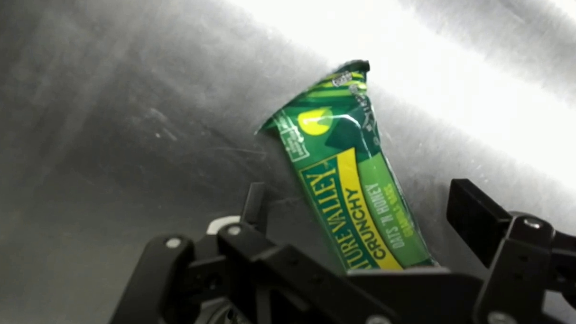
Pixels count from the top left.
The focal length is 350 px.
Seen from the camera, the sink at (104,145) lies at a depth of 160 mm.
From where the picture was taken, the green packet at (337,178) is about 147 mm away.
Taking depth into account, the sink at (104,145) and the green packet at (337,178) are 107 mm apart.
Comparing how far pixel (528,125) and pixel (333,165) are from the camera, the nearer is pixel (333,165).
From where the picture was taken, pixel (509,118) is about 168 mm away.
Between pixel (384,189) and pixel (436,143), the more distant from the lens is pixel (436,143).
Pixel (137,41) sits 154 mm from the camera.
